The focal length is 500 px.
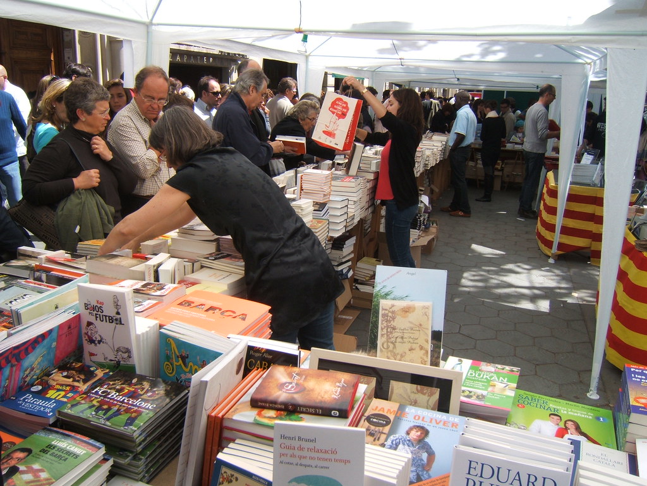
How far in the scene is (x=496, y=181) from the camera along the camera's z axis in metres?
11.2

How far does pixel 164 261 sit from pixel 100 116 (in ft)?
3.22

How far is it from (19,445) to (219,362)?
0.46 meters

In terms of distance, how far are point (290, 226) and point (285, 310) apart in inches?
14.6

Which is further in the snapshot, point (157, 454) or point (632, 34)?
point (632, 34)

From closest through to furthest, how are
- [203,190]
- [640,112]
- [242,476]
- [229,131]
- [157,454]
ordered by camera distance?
[242,476], [157,454], [203,190], [640,112], [229,131]

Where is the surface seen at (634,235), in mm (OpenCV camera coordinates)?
(2554, -60, 4102)

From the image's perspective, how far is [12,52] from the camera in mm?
7344

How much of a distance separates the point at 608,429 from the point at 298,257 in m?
1.28

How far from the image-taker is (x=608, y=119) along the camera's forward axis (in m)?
3.14

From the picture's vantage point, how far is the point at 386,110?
13.3 feet

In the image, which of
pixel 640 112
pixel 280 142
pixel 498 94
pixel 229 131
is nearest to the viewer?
pixel 640 112

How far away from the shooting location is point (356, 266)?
469 cm

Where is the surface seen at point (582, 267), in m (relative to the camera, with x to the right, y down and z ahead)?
(3.14, 0.30, 6.06)

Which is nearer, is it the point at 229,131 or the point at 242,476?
the point at 242,476

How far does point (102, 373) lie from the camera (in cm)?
137

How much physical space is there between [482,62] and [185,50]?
6.26m

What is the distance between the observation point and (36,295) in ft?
5.37

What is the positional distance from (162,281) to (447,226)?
20.1ft

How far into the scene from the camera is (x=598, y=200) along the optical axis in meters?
5.96

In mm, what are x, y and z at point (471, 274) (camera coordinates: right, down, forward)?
(1667, 353, 5648)

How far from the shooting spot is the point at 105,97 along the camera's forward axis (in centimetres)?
272

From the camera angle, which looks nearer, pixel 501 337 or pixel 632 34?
pixel 632 34
